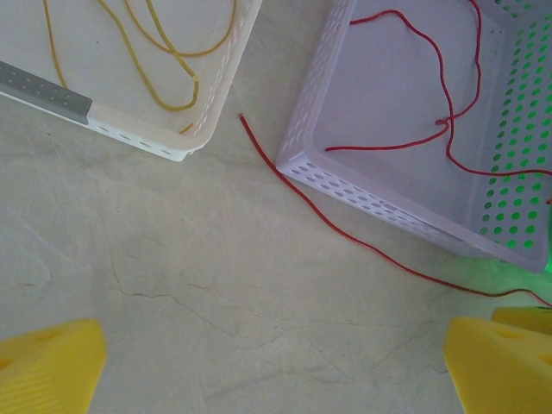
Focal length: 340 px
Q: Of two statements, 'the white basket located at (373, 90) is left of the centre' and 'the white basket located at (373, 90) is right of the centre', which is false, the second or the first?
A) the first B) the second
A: A
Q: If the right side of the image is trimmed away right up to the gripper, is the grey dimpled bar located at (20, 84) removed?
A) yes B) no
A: B
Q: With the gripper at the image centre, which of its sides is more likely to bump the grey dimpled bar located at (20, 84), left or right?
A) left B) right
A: A
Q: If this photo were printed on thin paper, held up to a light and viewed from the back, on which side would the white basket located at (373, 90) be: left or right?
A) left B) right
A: A
